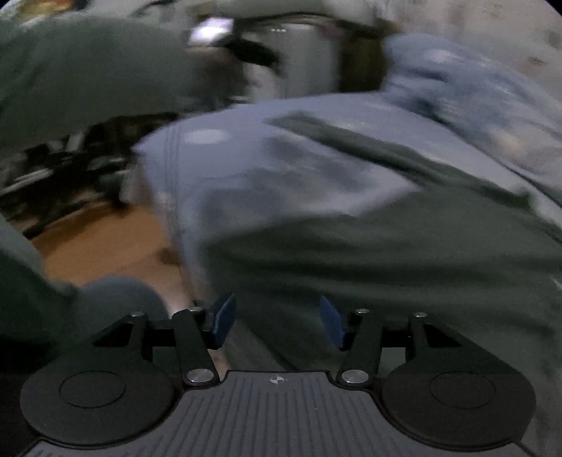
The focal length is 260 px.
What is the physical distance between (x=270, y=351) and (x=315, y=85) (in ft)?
4.043

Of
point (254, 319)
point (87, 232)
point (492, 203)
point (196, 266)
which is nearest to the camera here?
point (254, 319)

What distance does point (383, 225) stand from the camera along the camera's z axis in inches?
13.60

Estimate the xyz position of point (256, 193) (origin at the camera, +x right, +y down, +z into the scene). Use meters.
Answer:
(-0.034, -0.068, 0.419)

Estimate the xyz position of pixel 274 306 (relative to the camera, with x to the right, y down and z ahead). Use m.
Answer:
(-0.004, 0.073, 0.269)

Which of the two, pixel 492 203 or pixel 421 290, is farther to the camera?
pixel 492 203

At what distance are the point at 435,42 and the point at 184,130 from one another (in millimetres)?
948

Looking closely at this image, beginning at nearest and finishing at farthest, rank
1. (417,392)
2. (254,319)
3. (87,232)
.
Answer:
(417,392) → (254,319) → (87,232)

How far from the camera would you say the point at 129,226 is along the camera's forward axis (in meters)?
1.187

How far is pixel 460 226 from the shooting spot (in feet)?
1.117

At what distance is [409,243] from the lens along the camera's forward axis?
0.317 metres

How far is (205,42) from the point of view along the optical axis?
0.317 meters

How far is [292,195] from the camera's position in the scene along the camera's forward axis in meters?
0.409

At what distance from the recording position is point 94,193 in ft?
4.225

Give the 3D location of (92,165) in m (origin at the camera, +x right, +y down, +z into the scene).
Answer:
(-1.093, -0.419, 1.245)

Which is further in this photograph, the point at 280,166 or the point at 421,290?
the point at 280,166

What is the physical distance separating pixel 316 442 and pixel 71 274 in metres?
1.358

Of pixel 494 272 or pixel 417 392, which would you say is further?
pixel 494 272

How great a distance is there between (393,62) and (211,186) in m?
0.884

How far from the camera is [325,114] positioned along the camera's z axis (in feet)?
2.367

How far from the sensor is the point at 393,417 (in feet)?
0.131

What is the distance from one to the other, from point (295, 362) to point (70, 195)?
165.1cm

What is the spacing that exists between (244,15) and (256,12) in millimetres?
58
